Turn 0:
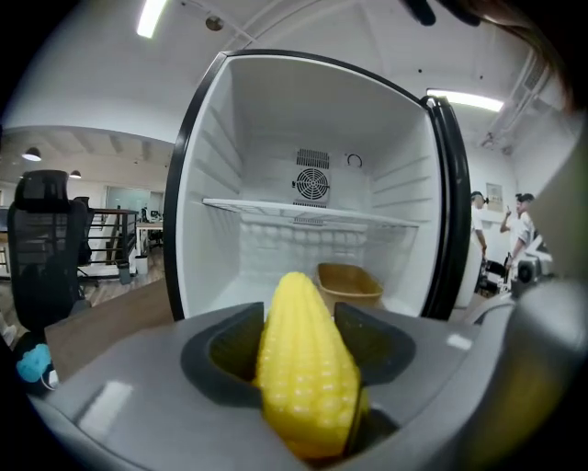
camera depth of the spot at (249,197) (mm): 329
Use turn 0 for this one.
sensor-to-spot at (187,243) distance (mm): 138
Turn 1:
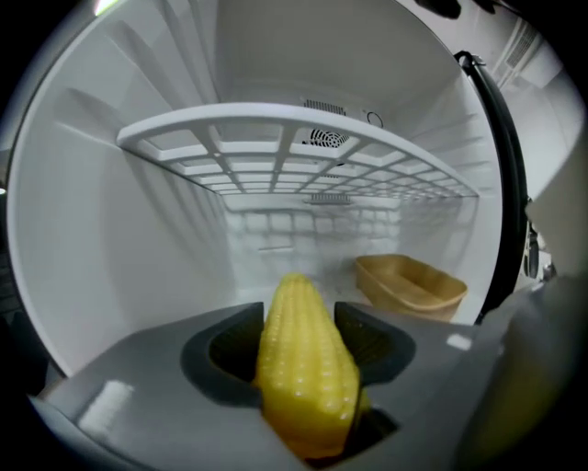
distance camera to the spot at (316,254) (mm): 239
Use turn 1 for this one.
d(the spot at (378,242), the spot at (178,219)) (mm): 322
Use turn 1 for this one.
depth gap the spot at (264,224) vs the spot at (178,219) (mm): 134
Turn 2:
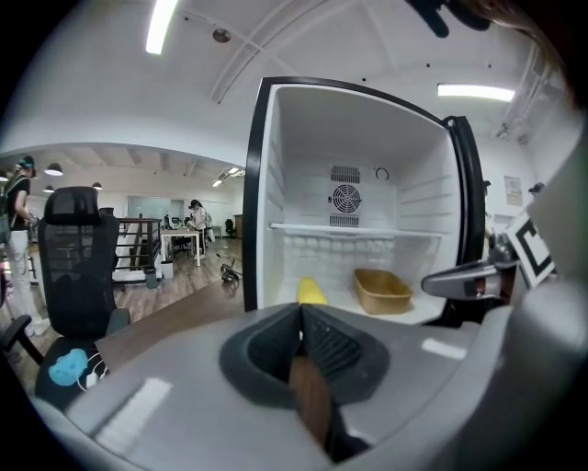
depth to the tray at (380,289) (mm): 340
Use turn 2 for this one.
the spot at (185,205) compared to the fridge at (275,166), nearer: fridge at (275,166)
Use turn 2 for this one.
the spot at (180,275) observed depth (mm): 2001
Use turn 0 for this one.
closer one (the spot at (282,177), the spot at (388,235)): spot at (388,235)
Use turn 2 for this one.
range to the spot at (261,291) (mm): 184
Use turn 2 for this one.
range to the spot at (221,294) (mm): 387
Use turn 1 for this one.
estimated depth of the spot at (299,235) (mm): 228
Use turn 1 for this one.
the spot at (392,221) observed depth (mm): 273
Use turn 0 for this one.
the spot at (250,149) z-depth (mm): 315
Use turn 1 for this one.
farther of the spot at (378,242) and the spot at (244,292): spot at (378,242)
